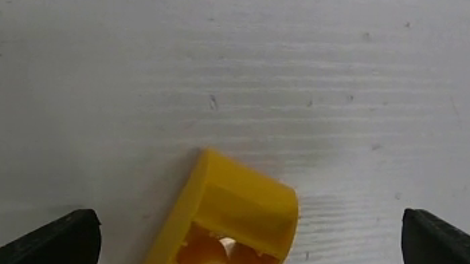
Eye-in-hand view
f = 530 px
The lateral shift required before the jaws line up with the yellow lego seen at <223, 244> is 0.7 centimeters left.
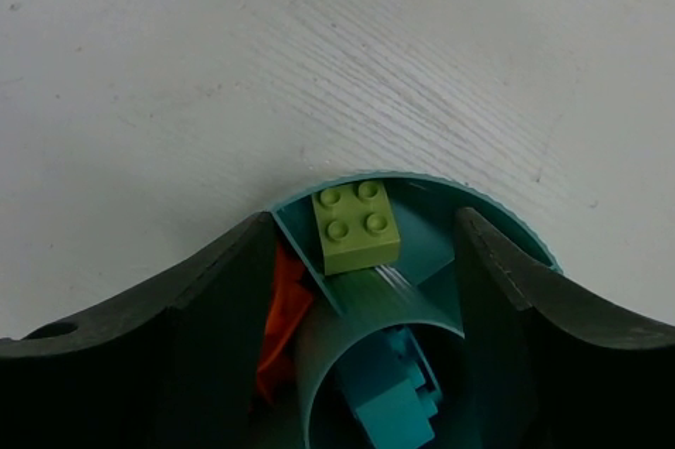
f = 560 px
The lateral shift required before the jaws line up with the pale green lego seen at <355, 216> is 0.7 centimeters left.
